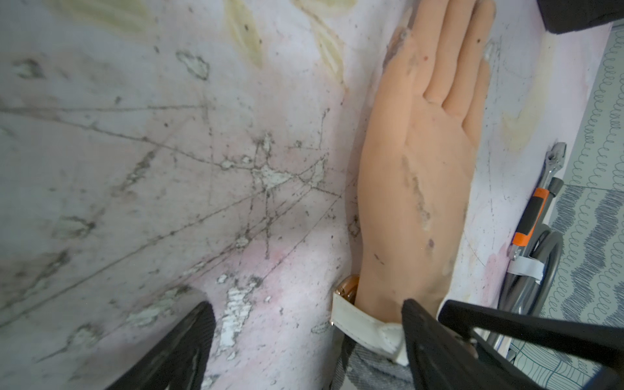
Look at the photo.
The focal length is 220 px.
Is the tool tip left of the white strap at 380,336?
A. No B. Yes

B

